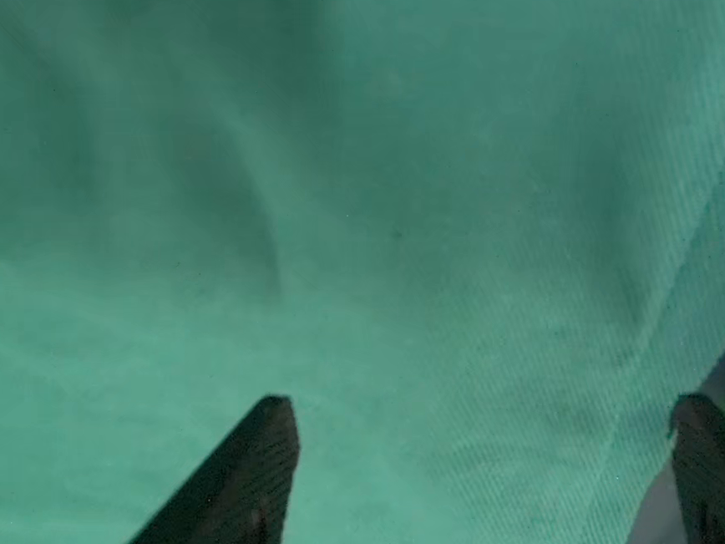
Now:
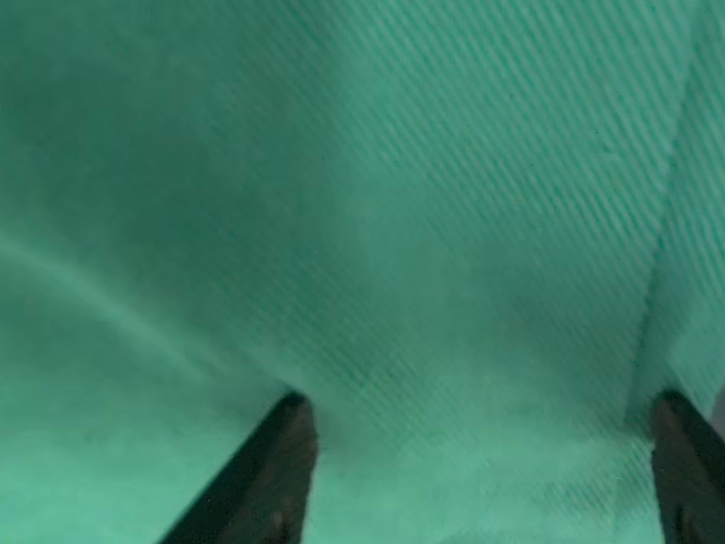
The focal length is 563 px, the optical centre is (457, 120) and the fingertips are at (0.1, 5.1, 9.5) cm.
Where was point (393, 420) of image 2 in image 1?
[457, 326]
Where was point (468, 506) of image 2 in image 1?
[493, 418]
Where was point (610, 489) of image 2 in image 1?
[613, 418]
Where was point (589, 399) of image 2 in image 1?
[618, 331]
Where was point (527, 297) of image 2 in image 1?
[592, 234]
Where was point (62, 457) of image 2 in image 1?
[169, 307]
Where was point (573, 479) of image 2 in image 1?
[585, 404]
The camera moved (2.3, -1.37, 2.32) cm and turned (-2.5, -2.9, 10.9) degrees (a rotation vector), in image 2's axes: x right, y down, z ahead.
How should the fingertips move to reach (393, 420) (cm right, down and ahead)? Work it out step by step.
Same point in image 1: (457, 326)
Lens distortion: small
Without the rotation = (457, 326) rotated by (2.5, 2.9, -10.9) degrees = (521, 293)
Shift in x = 521 - 393 = 128 px
Pixels from centre = 521 - 457 = 64 px
Depth = (focal length * move right - pixels from centre * move ahead) / shift = (563 * 2.3 - 64 * 2.32) / 128 = (1294.9 - 148.48) / 128 = 1146.42 / 128 = 9.0 cm
Right of the camera ~ -1.0 cm
Down from the camera ~ 4.4 cm
From the fingertips = (right, down, depth) - fingertips = (-1.0, 4.4, 9.0) - (0.1, 5.1, 9.5) = (-1.1, -0.7, -0.5) cm
Between the fingers? yes
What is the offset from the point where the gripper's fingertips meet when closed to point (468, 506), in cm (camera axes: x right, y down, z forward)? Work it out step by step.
Same point in image 1: (493, 418)
Lens distortion: small
Without the rotation = (493, 418) rotated by (2.5, 2.9, -10.9) degrees = (573, 375)
Shift in y = 375 - 506 = -131 px
Pixels from centre = 375 - 120 = 255 px
Depth = (focal length * move down - pixels from centre * move ahead) / shift = (563 * (-1.37) - 255 * 2.32) / (-131) = (-771.31 - 591.6) / (-131) = -1362.91 / (-131) = 10.4 cm
Right of the camera ~ 0.2 cm
Down from the camera ~ 6.7 cm
From the fingertips = (right, down, depth) - fingertips = (0.2, 6.7, 10.4) - (0.1, 5.1, 9.5) = (0.1, 1.6, 0.9) cm
Between the fingers? no
